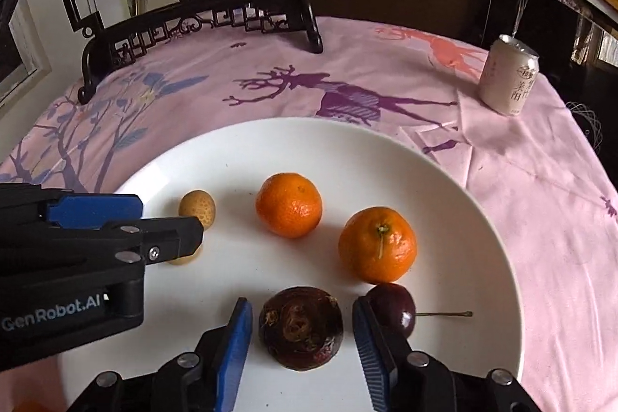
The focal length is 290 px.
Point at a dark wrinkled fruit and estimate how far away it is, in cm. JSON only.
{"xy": [301, 327], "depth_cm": 11.7}
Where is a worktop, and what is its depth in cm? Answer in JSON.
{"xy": [544, 217], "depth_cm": 17.9}
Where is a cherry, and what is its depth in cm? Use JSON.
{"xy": [391, 307], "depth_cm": 12.4}
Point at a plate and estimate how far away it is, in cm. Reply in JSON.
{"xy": [487, 254], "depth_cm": 13.7}
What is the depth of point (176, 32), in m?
0.343
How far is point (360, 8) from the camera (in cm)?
77.6
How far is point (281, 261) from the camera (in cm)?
16.5
